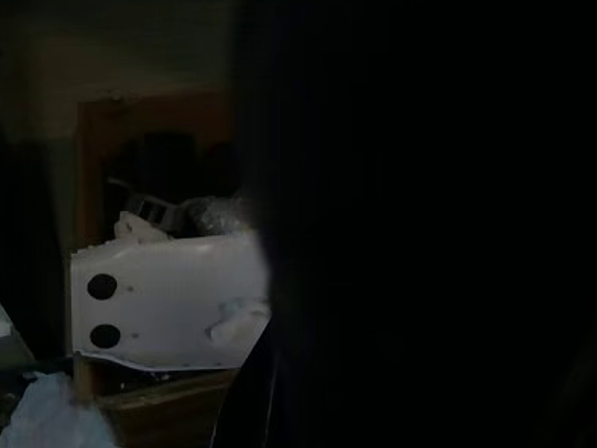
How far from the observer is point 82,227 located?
0.77 metres

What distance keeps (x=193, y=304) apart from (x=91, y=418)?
0.17 meters

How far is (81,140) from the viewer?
84.9 centimetres

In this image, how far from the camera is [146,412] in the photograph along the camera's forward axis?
25.60 inches

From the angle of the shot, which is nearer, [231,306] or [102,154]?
[231,306]

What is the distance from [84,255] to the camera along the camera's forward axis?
0.71 metres

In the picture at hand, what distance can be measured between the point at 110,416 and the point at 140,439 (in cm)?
7.1

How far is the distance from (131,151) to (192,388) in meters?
0.45

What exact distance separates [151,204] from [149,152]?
0.10 meters

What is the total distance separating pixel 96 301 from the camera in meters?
0.69

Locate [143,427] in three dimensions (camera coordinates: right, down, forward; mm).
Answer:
(-166, 216, 681)

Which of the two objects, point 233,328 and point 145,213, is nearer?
point 233,328

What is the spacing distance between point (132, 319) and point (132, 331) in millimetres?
16

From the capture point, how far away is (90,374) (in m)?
0.64

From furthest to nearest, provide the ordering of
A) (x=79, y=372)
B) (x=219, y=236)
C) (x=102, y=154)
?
(x=102, y=154)
(x=219, y=236)
(x=79, y=372)

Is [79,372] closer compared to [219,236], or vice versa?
[79,372]

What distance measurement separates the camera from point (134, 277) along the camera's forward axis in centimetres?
72.3

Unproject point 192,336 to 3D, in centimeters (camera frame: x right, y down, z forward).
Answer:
(-12.0, 12.5, 70.3)

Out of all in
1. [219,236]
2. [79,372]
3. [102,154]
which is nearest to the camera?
[79,372]

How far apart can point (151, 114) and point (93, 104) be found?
0.275ft

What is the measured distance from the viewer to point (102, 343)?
660 mm

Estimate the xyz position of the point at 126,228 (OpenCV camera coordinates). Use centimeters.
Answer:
(-23.2, 0.5, 83.6)

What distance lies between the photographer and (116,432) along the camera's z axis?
2.246 ft
